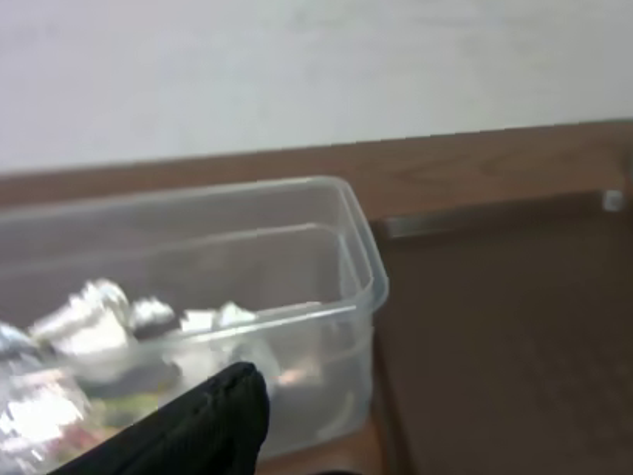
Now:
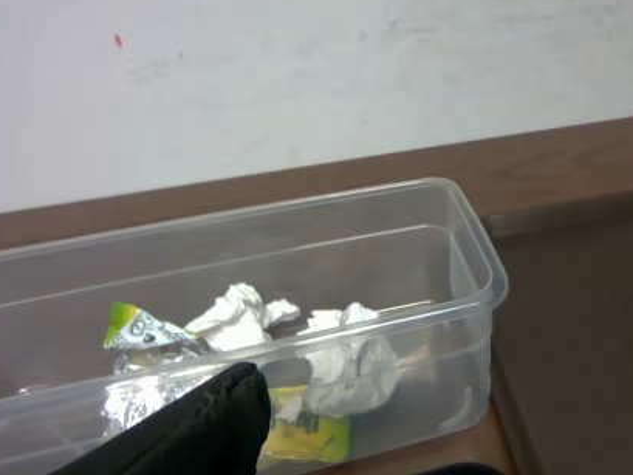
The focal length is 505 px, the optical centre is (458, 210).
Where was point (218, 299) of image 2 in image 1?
[72, 297]
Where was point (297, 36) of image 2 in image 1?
[194, 17]
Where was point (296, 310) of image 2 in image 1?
[168, 310]
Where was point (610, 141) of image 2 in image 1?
[514, 149]
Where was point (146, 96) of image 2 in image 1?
[5, 66]
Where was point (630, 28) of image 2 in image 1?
[538, 42]
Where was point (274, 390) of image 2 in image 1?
[126, 399]
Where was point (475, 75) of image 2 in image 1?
[385, 74]
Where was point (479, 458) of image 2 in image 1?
[353, 466]
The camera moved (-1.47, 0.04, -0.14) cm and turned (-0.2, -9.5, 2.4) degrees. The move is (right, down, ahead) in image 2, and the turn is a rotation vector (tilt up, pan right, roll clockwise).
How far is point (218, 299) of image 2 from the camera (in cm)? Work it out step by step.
In image 1: (72, 297)
Lens distortion: small
Without the rotation = (72, 297) rotated by (0.2, 9.5, -2.4) degrees = (194, 299)
Disparity in x = 194 - 218 = -24 px
Pixels from centre = 194 - 458 = -264 px
Depth = (focal length * move right - pixels from centre * move ahead) / disparity = (505 * (-1.47) - (-264) * (-0.14)) / (-24) = (-742.35 - 36.96) / (-24) = -779.31 / (-24) = 32.5 cm
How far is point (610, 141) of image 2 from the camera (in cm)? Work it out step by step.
In image 1: (514, 149)
Lens distortion: small
Without the rotation = (514, 149) rotated by (0.2, 9.5, -2.4) degrees = (598, 141)
Disparity in x = 598 - 610 = -12 px
Pixels from centre = 598 - 458 = 140 px
Depth = (focal length * move right - pixels from centre * move ahead) / disparity = (505 * (-1.47) - 140 * (-0.14)) / (-12) = (-742.35 - (-19.6)) / (-12) = -722.75 / (-12) = 60.2 cm
